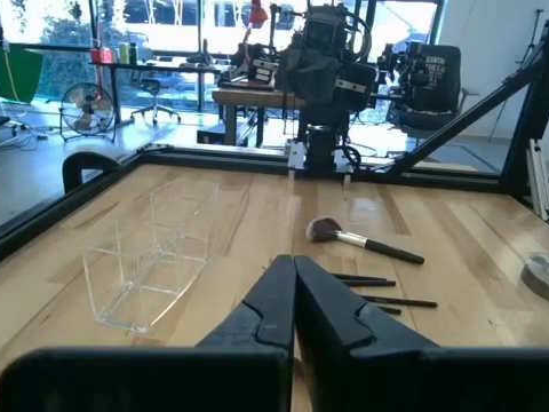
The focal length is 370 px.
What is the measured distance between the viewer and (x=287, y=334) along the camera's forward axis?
2.47 inches

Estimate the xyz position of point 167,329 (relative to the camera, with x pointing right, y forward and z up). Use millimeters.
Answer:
(-96, 329, -111)

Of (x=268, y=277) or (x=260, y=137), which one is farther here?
(x=260, y=137)

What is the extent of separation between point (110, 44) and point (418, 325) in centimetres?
454.3

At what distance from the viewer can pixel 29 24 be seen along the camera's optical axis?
155.84 inches

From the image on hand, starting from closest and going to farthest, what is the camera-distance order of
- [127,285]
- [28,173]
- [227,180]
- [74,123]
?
[127,285]
[227,180]
[28,173]
[74,123]

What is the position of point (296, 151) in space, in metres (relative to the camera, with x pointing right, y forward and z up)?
(0.045, 0.771, 0.112)

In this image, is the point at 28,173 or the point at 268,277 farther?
the point at 28,173

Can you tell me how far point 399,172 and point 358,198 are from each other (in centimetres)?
12.8

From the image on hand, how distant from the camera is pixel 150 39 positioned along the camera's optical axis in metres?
3.98

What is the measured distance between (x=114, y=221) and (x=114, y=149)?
3271 mm

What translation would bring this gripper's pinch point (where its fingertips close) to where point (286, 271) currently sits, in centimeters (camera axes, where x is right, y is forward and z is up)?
(-0.3, -1.7, 0.4)

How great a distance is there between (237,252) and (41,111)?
478.2cm

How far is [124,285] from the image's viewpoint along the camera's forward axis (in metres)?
0.38

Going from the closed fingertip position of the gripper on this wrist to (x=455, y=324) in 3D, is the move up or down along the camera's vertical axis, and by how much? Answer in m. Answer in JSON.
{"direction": "down", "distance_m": 0.094}

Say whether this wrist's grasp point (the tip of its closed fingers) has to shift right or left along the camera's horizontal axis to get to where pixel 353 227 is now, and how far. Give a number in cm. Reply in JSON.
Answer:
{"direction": "right", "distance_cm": 10.8}

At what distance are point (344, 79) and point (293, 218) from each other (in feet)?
0.70

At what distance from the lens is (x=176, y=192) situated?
62.1 centimetres

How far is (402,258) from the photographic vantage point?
1.520 ft

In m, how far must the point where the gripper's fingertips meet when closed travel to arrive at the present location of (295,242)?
0.38

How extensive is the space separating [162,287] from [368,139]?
319.1 centimetres

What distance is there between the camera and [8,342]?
0.30m

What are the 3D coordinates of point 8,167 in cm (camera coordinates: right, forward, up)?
(-231.2, 311.3, 33.4)

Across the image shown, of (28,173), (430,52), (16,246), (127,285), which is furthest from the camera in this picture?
(28,173)

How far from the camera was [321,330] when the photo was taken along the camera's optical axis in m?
0.07

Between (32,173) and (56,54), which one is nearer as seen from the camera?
(32,173)

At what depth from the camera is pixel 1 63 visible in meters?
3.86
